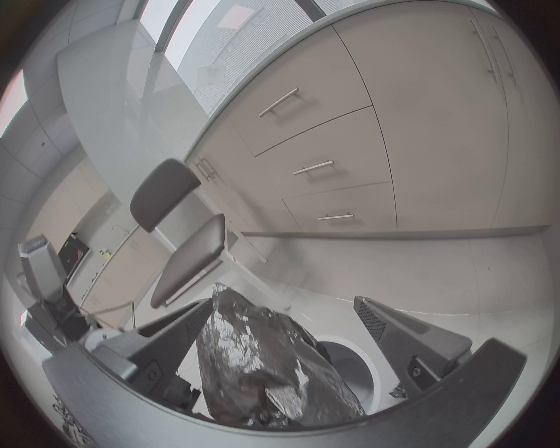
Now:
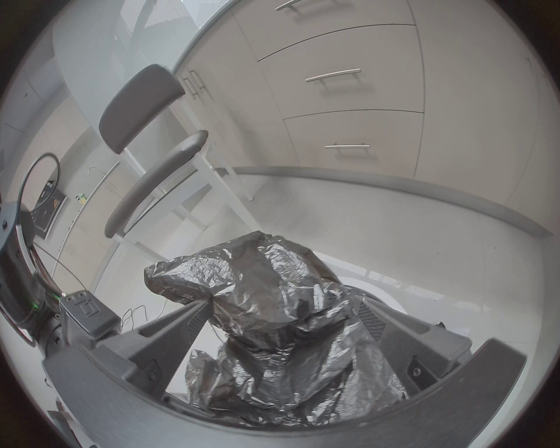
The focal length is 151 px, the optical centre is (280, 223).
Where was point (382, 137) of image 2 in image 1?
[363, 206]
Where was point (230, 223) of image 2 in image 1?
[250, 288]
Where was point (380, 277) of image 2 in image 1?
hidden
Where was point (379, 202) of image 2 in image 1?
[374, 254]
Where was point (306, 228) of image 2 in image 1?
[314, 286]
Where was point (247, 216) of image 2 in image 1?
[263, 287]
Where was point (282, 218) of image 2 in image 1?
[293, 278]
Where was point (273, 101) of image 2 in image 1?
[272, 186]
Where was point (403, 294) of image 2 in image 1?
hidden
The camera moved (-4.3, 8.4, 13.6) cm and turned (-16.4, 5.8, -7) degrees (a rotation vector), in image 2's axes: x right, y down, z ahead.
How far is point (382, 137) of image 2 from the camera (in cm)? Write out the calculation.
Same point in image 1: (363, 206)
Lens distortion: too large to triangulate
Depth ≈ 35.5 cm
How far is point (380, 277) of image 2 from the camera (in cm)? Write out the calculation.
Same point in image 1: hidden, so can't triangulate
Depth ≈ 37.2 cm
